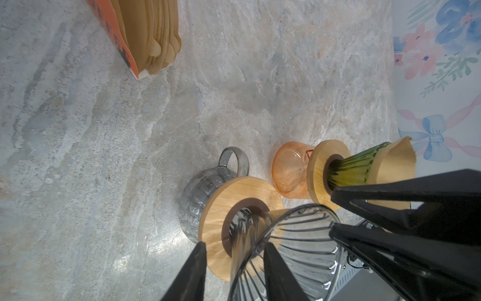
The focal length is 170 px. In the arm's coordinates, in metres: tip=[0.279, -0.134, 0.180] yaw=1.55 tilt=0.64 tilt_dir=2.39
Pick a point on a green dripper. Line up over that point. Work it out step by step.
Green dripper: pixel (349, 167)
Where the gripper would land: (201, 212)
Gap right in the picture ~ 0.184 m
Gap up in the picture ~ 0.034 m
Picture right, in the arm's axes = (cos(yaw), sin(yaw)) = (cos(1.55), sin(1.55)) = (0.021, 1.000)
Picture up, in the arm's axes = (-sin(yaw), cos(yaw)) = (-1.000, 0.021)
Move = gap right * picture right + gap up * picture up = 0.184 * (0.021, 1.000) + 0.034 * (-1.000, 0.021) = (-0.030, 0.185) m
Target = tip + move = (0.279, -0.134) + (-0.030, 0.185) = (0.249, 0.051) m
Distance to move = sqrt((-0.030)**2 + 0.185**2) = 0.187 m
Already lined up (within 0.02 m)? 0.187 >= 0.02, so no
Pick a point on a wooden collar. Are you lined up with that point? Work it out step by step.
Wooden collar: pixel (223, 198)
Where the gripper would land: (201, 212)
Gap right in the picture ~ 0.021 m
Gap up in the picture ~ 0.011 m
Picture right, in the arm's axes = (cos(yaw), sin(yaw)) = (cos(1.55), sin(1.55)) = (0.021, 1.000)
Picture up, in the arm's axes = (-sin(yaw), cos(yaw)) = (-1.000, 0.021)
Move = gap right * picture right + gap up * picture up = 0.021 * (0.021, 1.000) + 0.011 * (-1.000, 0.021) = (-0.011, 0.021) m
Target = tip + move = (0.279, -0.134) + (-0.011, 0.021) = (0.268, -0.113) m
Distance to move = sqrt((-0.011)**2 + 0.021**2) = 0.024 m
Lined up (within 0.02 m)? 0.024 >= 0.02, so no
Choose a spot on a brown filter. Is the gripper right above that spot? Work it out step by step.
Brown filter: pixel (395, 161)
Where the gripper would land: (201, 212)
Gap right in the picture ~ 0.208 m
Gap up in the picture ~ 0.042 m
Picture right, in the arm's axes = (cos(yaw), sin(yaw)) = (cos(1.55), sin(1.55)) = (0.021, 1.000)
Picture up, in the arm's axes = (-sin(yaw), cos(yaw)) = (-1.000, 0.021)
Move = gap right * picture right + gap up * picture up = 0.208 * (0.021, 1.000) + 0.042 * (-1.000, 0.021) = (-0.038, 0.209) m
Target = tip + move = (0.279, -0.134) + (-0.038, 0.209) = (0.241, 0.075) m
Distance to move = sqrt((-0.038)**2 + 0.209**2) = 0.212 m
Lined up (within 0.02 m)? 0.212 >= 0.02, so no
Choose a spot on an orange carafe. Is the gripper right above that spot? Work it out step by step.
Orange carafe: pixel (288, 169)
Where the gripper would land: (201, 212)
Gap right in the picture ~ 0.186 m
Gap up in the picture ~ 0.023 m
Picture right, in the arm's axes = (cos(yaw), sin(yaw)) = (cos(1.55), sin(1.55)) = (0.021, 1.000)
Picture up, in the arm's axes = (-sin(yaw), cos(yaw)) = (-1.000, 0.021)
Move = gap right * picture right + gap up * picture up = 0.186 * (0.021, 1.000) + 0.023 * (-1.000, 0.021) = (-0.019, 0.186) m
Target = tip + move = (0.279, -0.134) + (-0.019, 0.186) = (0.260, 0.052) m
Distance to move = sqrt((-0.019)**2 + 0.186**2) = 0.187 m
Lined up (within 0.02 m)? 0.187 >= 0.02, so no
